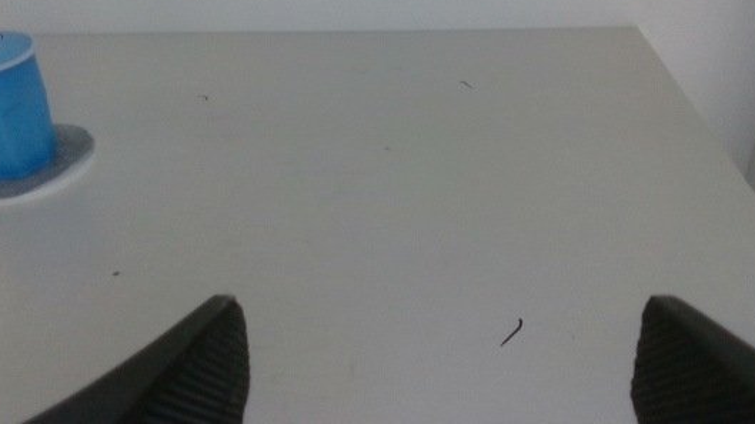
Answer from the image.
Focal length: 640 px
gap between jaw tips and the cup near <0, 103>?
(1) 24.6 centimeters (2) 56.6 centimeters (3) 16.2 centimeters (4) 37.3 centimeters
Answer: 4
